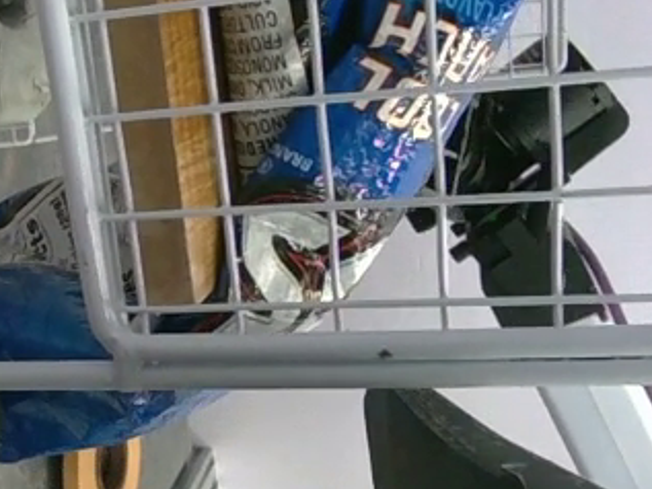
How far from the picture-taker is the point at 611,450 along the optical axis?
0.563m

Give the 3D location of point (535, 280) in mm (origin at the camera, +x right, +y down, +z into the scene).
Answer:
(113, 20, 513)

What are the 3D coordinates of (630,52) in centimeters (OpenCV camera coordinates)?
(24.7, -15.9, 78.9)

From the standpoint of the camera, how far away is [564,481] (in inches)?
3.92

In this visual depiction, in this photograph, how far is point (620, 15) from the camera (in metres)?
0.781

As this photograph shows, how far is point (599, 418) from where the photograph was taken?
0.561m

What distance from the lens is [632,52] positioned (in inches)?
31.06

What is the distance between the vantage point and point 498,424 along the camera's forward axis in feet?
2.988

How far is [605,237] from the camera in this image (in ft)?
2.748

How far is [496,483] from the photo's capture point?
0.095 m

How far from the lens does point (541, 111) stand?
0.504m
